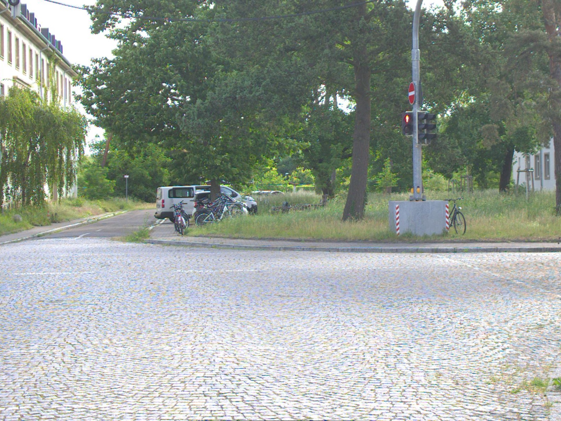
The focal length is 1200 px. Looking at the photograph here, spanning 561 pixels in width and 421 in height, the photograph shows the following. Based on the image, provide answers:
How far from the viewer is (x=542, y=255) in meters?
25.7

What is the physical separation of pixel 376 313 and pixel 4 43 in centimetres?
5476

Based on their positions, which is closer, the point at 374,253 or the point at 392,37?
the point at 374,253

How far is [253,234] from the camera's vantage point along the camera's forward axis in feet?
116

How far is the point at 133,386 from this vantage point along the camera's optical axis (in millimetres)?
9206

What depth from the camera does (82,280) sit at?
788 inches

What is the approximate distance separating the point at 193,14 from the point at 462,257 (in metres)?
32.5

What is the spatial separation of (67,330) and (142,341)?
5.08 feet

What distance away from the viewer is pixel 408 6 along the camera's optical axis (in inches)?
1423

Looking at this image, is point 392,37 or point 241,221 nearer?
point 392,37

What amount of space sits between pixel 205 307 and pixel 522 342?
4800 millimetres

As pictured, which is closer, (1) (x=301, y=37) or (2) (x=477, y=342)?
(2) (x=477, y=342)

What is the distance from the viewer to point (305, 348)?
1150cm

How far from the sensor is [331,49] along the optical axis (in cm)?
3813

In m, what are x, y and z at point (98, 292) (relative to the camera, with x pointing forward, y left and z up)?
(17.82, 2.70, -1.21)

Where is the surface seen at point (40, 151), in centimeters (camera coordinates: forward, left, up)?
(6282, 1258, 308)

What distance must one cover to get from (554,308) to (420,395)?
6.68 metres

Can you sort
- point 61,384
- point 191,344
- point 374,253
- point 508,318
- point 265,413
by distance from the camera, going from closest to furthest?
point 265,413, point 61,384, point 191,344, point 508,318, point 374,253

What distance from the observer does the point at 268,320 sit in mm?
13758

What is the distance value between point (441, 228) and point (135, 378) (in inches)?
906

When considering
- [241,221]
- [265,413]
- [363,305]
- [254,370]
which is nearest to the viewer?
[265,413]

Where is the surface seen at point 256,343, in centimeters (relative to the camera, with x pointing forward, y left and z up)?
(1175, 24, -130)

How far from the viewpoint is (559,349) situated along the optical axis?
11.7 meters
